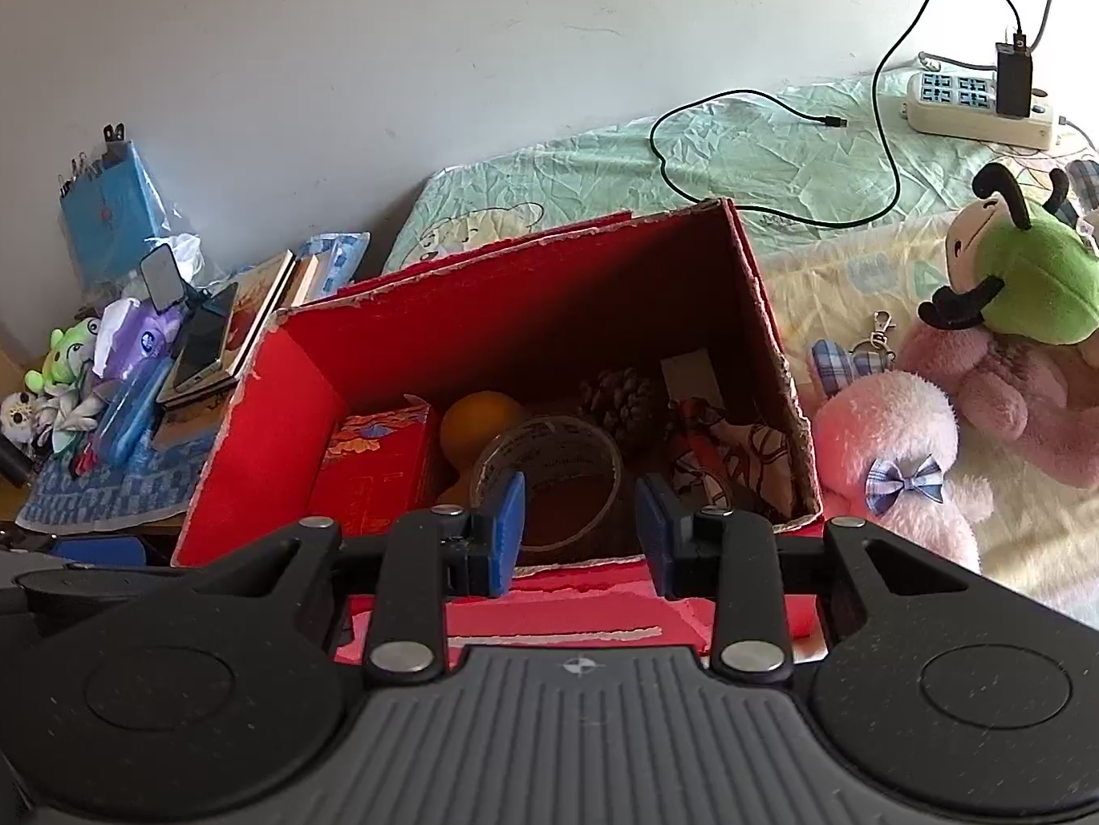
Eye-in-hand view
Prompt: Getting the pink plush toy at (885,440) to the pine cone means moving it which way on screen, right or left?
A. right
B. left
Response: B.

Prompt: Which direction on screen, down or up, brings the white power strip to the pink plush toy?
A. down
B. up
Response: A.

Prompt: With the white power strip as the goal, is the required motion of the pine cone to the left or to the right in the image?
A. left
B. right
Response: B.

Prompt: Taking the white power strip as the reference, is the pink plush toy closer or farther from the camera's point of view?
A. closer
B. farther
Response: A.

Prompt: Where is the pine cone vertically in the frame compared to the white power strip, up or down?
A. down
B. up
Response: A.

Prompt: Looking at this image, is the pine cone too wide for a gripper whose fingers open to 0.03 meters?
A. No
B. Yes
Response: B.

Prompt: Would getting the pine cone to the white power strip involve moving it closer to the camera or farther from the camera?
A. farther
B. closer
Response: A.

